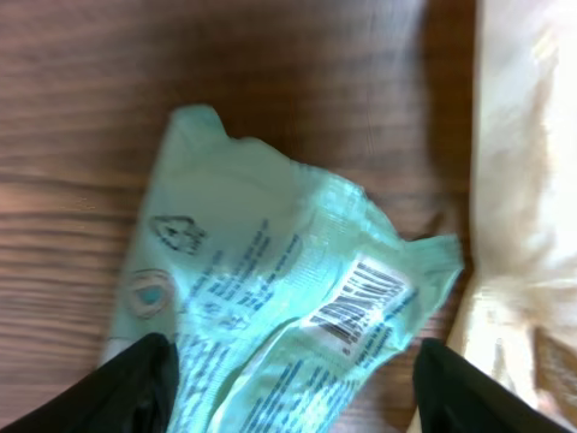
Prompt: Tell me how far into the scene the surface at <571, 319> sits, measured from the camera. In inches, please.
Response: 3.0 in.

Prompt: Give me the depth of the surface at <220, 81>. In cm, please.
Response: 9.6 cm.

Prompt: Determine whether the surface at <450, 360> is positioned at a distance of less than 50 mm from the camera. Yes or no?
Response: No.

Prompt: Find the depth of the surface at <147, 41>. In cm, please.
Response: 9.3 cm.

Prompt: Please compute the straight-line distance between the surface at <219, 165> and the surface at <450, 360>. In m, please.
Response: 0.067 m.

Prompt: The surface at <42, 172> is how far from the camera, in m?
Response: 0.108 m.

